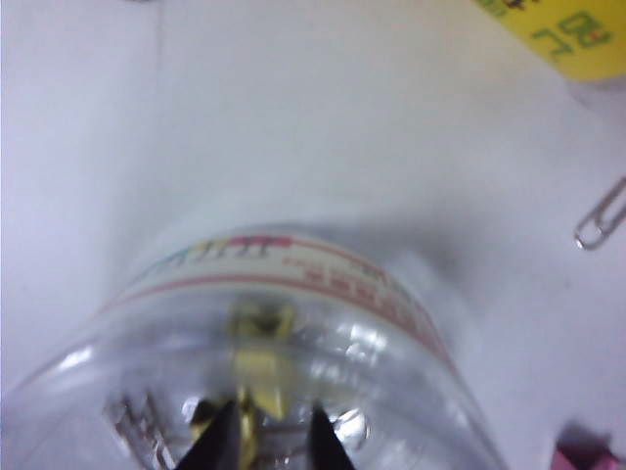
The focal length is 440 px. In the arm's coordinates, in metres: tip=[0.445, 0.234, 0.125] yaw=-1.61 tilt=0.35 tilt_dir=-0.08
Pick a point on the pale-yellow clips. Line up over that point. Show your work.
Pale-yellow clips: at (256, 377)
Going straight down, the gripper lands at: (285, 356)
Gap right in the image ~ -0.008 m
Gap up in the image ~ -0.006 m
Image right, in the arm's axes = (cos(yaw), sin(yaw)) = (cos(-1.61), sin(-1.61)) = (-0.039, -0.999)
Image up, in the arm's axes = (-sin(yaw), cos(yaw)) = (0.999, -0.039)
Move = gap right * image right + gap up * image up = -0.008 * (-0.039, -0.999) + (-0.006) * (0.999, -0.039) = (-0.006, 0.008) m
Goal = tip + move = (0.445, 0.234) + (-0.006, 0.008) = (0.439, 0.242) m
Distance to move = sqrt((-0.006)**2 + 0.008**2) = 0.010 m
Lined up before the move (within 0.02 m)? 0.010 < 0.02, so yes
